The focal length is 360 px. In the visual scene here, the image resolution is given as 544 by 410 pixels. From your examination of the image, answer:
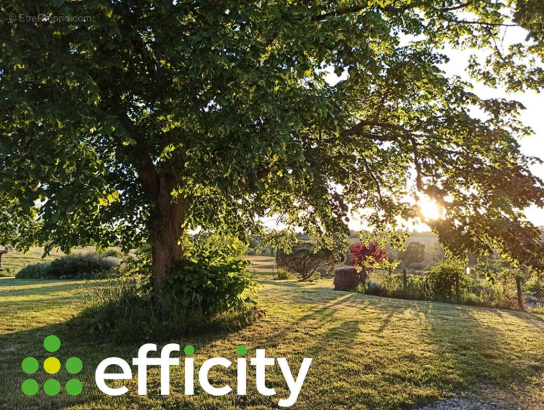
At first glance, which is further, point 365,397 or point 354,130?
point 354,130

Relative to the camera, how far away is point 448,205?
21.9ft

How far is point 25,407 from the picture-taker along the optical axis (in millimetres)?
4301

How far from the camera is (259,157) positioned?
5.07m

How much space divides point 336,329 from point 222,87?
6037mm

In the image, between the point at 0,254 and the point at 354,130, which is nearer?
the point at 354,130

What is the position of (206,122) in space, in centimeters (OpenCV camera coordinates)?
(-90, -113, 490)

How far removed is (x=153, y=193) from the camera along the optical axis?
798cm

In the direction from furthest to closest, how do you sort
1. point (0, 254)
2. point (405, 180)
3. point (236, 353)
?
point (0, 254), point (405, 180), point (236, 353)

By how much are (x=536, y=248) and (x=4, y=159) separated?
7.51 meters

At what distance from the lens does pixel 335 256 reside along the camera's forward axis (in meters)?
10.7

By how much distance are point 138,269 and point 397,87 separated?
7.42 metres

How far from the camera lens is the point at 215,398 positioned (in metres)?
4.61

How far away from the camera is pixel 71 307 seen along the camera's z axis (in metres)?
11.2

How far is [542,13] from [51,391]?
7.57 m

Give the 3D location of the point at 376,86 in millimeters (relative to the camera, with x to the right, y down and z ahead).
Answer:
(2335, -2645, 8000)

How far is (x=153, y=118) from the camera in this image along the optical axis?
6723mm

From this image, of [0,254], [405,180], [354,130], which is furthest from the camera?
[0,254]

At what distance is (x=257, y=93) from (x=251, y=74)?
216 millimetres

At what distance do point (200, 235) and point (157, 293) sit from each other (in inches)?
131

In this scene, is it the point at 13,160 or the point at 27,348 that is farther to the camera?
the point at 27,348

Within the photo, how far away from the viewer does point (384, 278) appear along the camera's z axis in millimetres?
16297

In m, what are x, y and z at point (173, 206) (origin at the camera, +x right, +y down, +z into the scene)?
(-2.25, 0.04, 8.16)
